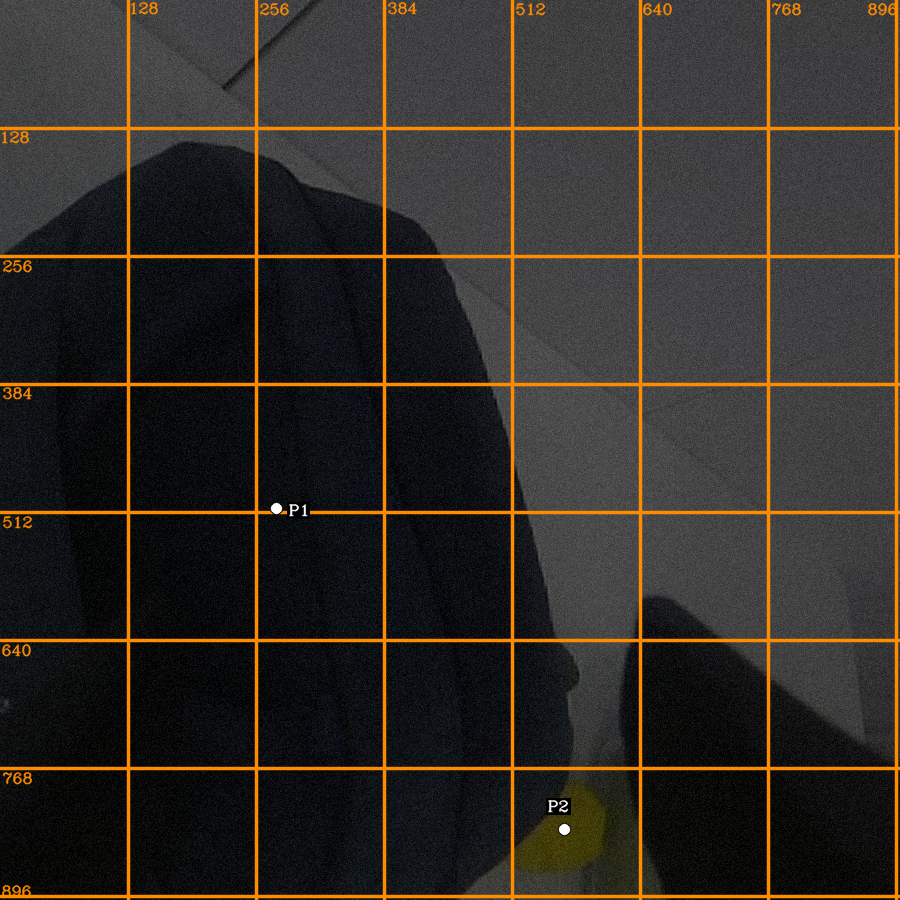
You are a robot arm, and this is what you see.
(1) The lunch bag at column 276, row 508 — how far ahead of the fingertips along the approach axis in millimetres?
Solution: 92 mm.
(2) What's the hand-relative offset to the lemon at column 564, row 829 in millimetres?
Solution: 88 mm right; 296 mm down; 270 mm forward.
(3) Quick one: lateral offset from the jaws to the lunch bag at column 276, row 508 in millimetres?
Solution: 29 mm left.
